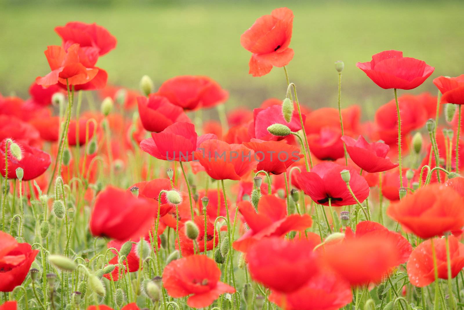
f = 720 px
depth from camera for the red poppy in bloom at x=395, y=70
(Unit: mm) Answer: 696 mm
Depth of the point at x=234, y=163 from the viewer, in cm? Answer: 66.5 cm
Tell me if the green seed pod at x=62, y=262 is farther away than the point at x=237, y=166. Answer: no
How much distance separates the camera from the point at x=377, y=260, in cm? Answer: 50.6 cm
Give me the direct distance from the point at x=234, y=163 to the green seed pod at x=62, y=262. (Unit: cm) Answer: 18.7 cm
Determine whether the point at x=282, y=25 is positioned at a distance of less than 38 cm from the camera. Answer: no
